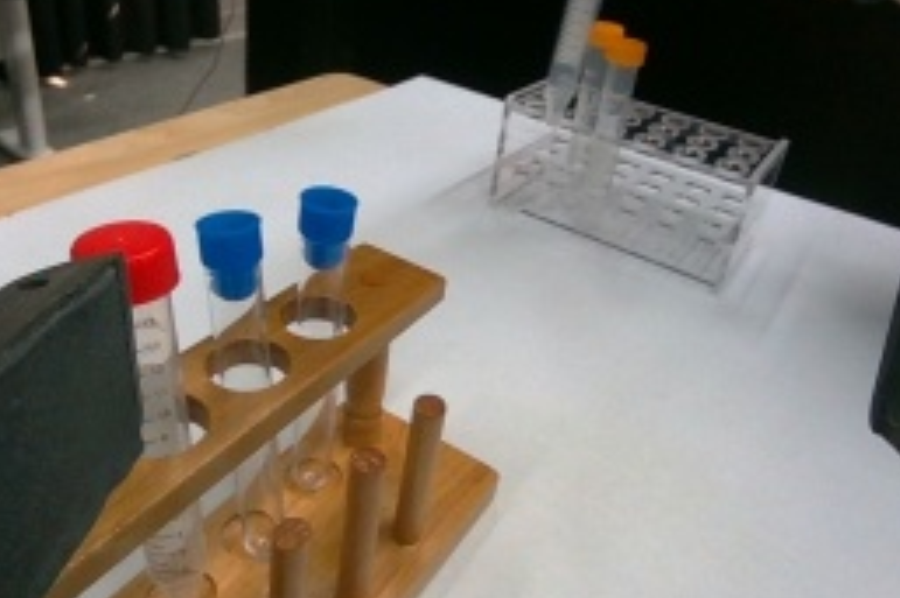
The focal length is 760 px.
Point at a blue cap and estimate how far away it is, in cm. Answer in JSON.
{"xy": [229, 246], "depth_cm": 18.7}
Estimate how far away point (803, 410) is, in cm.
35.3
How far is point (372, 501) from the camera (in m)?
0.20
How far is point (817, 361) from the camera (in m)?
0.39
